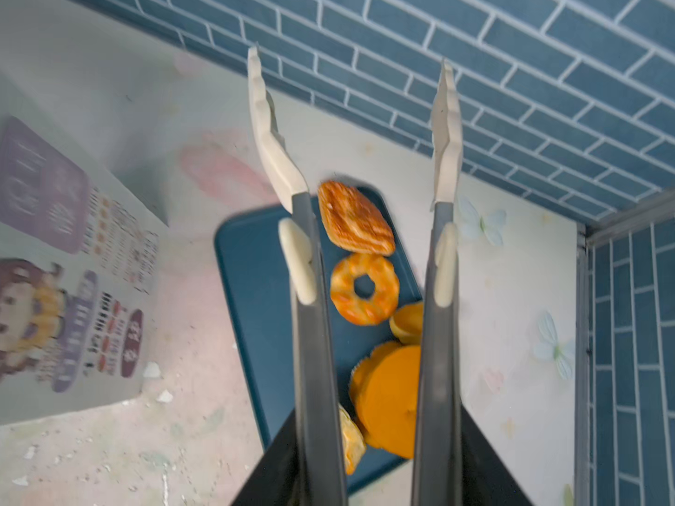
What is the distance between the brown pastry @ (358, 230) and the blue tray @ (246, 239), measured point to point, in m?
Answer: roughly 0.172 metres
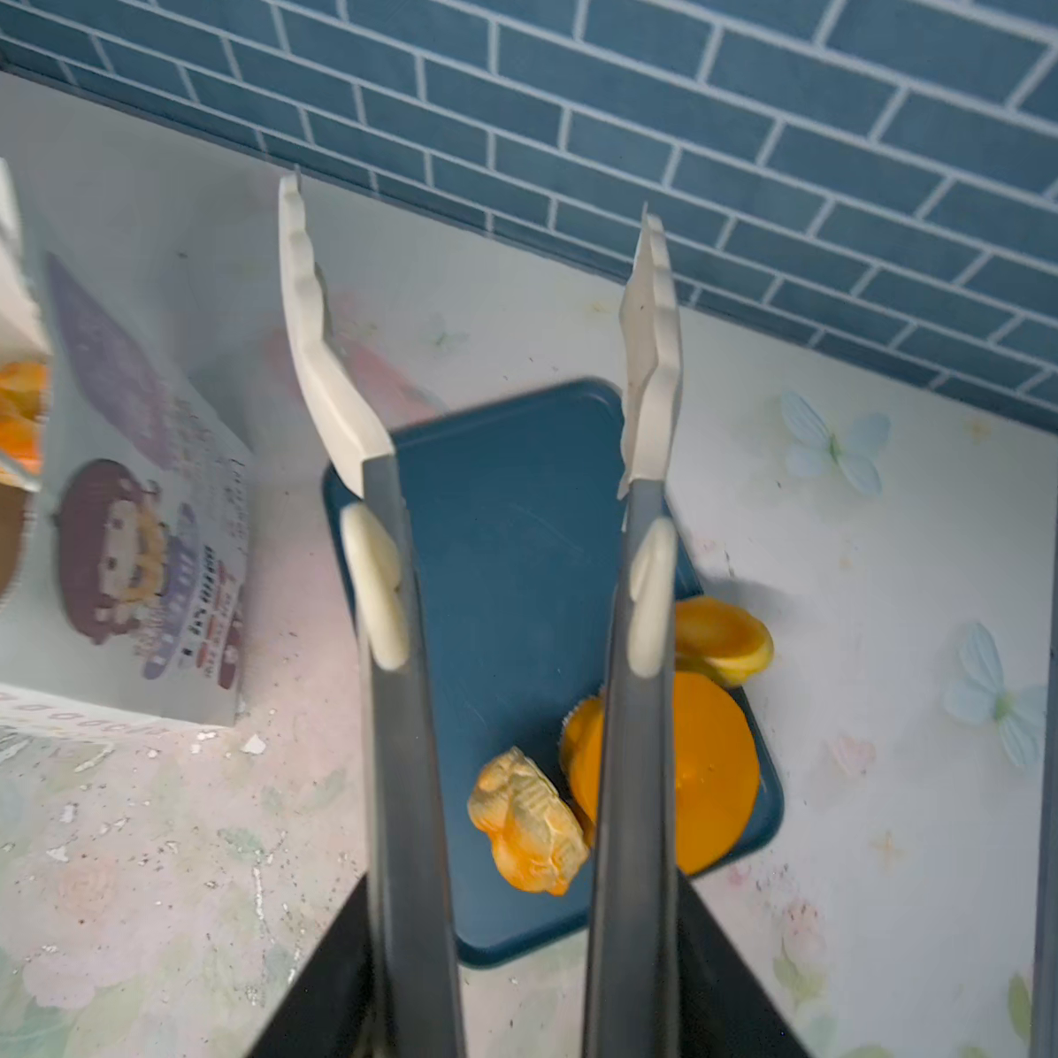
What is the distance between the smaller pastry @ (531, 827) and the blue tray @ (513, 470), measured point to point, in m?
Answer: roughly 0.275 metres
